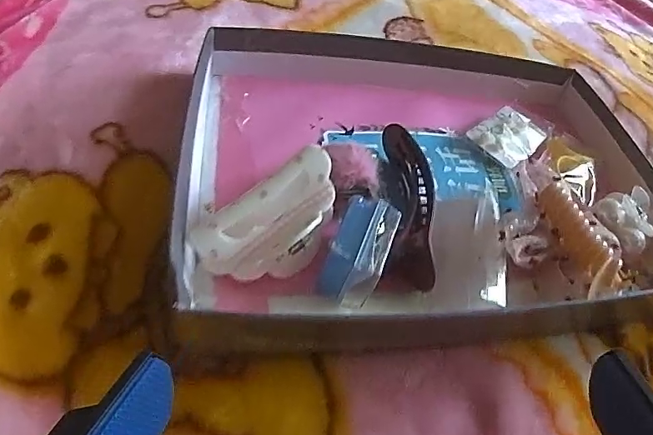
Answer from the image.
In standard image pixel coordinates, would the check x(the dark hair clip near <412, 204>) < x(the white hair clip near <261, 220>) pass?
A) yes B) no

B

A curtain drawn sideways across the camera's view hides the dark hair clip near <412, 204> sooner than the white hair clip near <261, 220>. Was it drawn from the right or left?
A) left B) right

B

